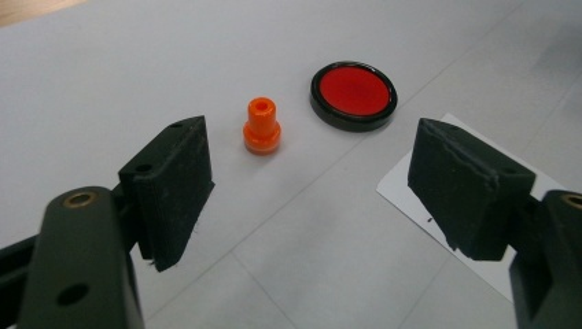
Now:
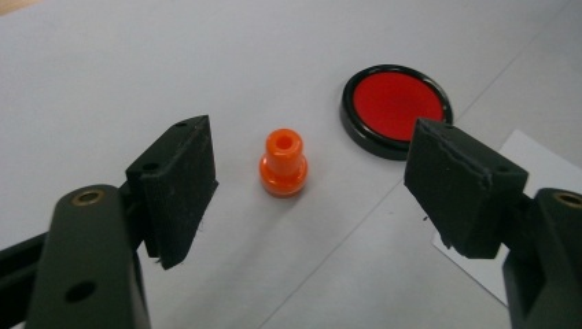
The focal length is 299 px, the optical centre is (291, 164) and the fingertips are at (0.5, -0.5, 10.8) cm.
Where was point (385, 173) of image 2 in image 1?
[342, 141]
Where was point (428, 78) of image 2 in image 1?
[380, 72]
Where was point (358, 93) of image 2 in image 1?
[324, 82]
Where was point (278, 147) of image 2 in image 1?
[257, 109]
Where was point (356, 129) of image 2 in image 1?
[321, 109]
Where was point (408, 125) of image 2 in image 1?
[362, 104]
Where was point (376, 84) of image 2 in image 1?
[339, 75]
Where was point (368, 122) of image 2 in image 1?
[332, 103]
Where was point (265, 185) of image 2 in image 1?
[247, 144]
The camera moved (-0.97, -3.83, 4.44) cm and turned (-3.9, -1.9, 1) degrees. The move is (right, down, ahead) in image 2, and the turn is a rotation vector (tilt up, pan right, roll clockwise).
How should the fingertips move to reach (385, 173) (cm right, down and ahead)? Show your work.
Same point in image 1: (342, 141)
Lens distortion: small
With the camera's turn undone = (342, 141) rotated by (3.9, 1.9, -1) degrees = (352, 119)
Disparity in y = 119 - 173 = -54 px
Pixels from centre = 119 - 164 = -45 px
Depth = (focal length * move down - pixels from centre * move ahead) / disparity = (299 * (-3.83) - (-45) * 4.44) / (-54) = (-1145.17 - (-199.8)) / (-54) = -945.37 / (-54) = 17.5 cm
Right of the camera = (x - centre x) * depth / focal length = (385 - 291) * 17.5 / 299 = 5.5 cm
Down from the camera = (y - centre y) * depth / focal length = (173 - 164) * 17.5 / 299 = 0.5 cm
From the fingertips = (right, down, depth) - fingertips = (5.5, 0.5, 17.5) - (0.5, -0.5, 10.8) = (5.0, 1.0, 6.7) cm
Between the fingers? no
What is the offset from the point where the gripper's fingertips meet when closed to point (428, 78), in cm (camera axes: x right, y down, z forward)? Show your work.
Same point in image 1: (380, 72)
Lens distortion: small
With the camera's turn undone = (380, 72) rotated by (3.9, 1.9, -1) degrees = (391, 46)
Disparity in x = 391 - 428 = -37 px
Pixels from centre = 391 - 291 = 100 px
Depth = (focal length * move right - pixels from centre * move ahead) / disparity = (299 * (-0.97) - 100 * 4.44) / (-37) = (-290.03 - 444) / (-37) = -734.03 / (-37) = 19.8 cm
Right of the camera = (x - centre x) * depth / focal length = (428 - 291) * 19.8 / 299 = 9.1 cm
Down from the camera = (y - centre y) * depth / focal length = (78 - 164) * 19.8 / 299 = -5.7 cm
From the fingertips = (right, down, depth) - fingertips = (9.1, -5.7, 19.8) - (0.5, -0.5, 10.8) = (8.6, -5.2, 9.0) cm
Between the fingers? no
